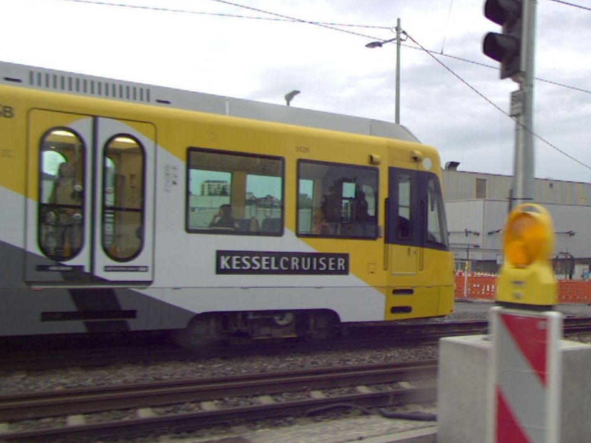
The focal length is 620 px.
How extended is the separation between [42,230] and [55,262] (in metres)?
0.96

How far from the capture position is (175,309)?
8919mm

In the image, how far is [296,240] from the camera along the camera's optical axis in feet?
31.6

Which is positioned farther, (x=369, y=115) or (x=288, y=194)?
(x=369, y=115)

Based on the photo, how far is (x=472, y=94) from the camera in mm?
4605

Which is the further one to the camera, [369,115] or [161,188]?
[369,115]

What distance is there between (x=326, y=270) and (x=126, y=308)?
9.96 ft

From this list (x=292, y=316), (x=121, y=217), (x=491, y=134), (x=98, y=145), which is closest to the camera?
(x=491, y=134)

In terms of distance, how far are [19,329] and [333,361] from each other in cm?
506

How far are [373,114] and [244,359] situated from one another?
15.4ft

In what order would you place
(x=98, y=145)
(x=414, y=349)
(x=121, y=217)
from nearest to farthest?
(x=98, y=145) → (x=414, y=349) → (x=121, y=217)

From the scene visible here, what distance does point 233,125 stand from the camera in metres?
9.29

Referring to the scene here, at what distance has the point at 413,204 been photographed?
34.8 ft

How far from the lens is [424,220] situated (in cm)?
1089

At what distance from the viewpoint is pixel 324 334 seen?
1045cm

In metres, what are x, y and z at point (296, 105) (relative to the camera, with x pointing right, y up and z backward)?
(0.05, 1.78, -10.08)

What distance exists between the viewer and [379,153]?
10264 millimetres

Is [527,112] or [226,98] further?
[226,98]

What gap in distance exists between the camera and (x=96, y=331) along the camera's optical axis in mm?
10444

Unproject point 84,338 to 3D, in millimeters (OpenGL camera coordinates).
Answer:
(-3020, -1641, -9340)

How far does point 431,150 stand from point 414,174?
22.4 inches

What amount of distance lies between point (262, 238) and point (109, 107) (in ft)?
8.83

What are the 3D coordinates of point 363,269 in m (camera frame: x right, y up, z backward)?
(1.13, -0.76, -10.10)
